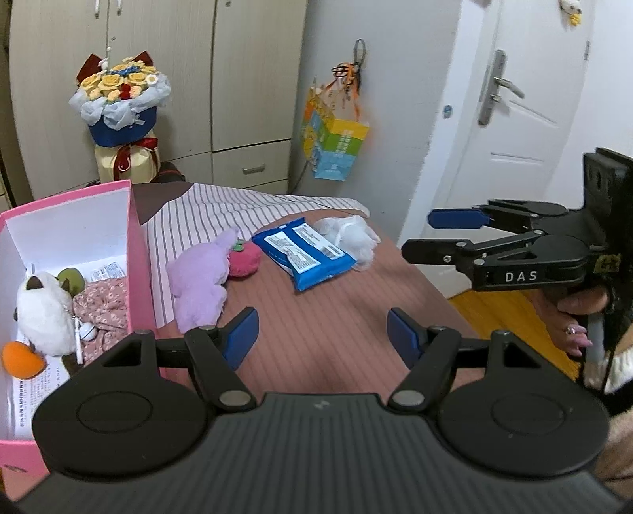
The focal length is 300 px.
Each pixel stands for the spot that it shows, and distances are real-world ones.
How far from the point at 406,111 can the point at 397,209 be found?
269mm

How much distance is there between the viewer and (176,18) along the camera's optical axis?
633mm

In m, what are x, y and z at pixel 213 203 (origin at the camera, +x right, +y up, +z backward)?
(-0.183, 0.069, -0.482)

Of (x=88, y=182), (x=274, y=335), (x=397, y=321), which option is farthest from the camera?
(x=88, y=182)

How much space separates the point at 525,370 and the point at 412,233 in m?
0.801

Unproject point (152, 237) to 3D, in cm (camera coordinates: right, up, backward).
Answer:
(-24.0, 0.9, -37.6)

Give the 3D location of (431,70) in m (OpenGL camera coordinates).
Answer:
(0.261, 0.406, -0.570)

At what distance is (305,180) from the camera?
1.236 metres

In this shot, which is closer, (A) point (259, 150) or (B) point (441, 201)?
(B) point (441, 201)

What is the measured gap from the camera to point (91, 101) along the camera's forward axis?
47.0cm

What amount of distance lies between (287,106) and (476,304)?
49.59 inches

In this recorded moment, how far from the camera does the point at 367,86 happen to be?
30.24 inches

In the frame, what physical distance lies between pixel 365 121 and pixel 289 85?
44.7 cm

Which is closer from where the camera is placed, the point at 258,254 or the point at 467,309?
the point at 258,254

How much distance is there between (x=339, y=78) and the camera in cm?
78.2

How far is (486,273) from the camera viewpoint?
0.154 meters

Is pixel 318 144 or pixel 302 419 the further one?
pixel 318 144

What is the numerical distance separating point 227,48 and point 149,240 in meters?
0.786

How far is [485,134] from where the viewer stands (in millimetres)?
707

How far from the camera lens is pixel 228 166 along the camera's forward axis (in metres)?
1.098

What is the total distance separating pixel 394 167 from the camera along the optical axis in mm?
764

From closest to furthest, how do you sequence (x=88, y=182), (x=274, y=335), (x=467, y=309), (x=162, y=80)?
(x=274, y=335), (x=162, y=80), (x=88, y=182), (x=467, y=309)

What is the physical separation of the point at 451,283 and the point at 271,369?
3.695 feet
